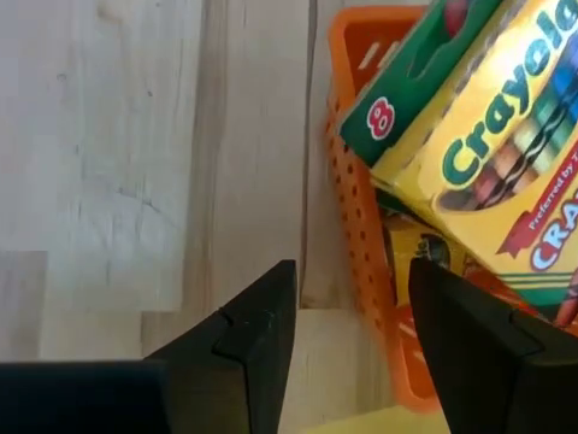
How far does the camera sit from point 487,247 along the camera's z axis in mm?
96

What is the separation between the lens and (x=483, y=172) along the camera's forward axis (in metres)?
0.088

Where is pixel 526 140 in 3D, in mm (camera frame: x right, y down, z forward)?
(58, -19, 89)

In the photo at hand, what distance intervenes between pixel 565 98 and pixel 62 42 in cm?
16.2

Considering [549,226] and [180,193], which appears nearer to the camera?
[549,226]

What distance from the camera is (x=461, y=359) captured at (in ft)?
0.241

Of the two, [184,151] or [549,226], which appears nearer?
[549,226]

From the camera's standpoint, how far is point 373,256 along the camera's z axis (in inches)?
4.43

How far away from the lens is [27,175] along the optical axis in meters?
0.141

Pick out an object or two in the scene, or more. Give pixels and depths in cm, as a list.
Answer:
- Crayola crayon box (532, 169): 9.3 cm

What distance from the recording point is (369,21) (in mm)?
108

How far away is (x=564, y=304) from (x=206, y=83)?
0.148m

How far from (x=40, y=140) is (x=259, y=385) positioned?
12.3 centimetres

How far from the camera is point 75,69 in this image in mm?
147

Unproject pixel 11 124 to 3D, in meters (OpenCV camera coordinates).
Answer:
(-0.094, -0.031, 0.141)

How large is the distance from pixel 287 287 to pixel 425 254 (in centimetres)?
5.2

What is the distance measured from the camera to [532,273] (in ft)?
0.346

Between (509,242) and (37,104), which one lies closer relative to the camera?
(509,242)
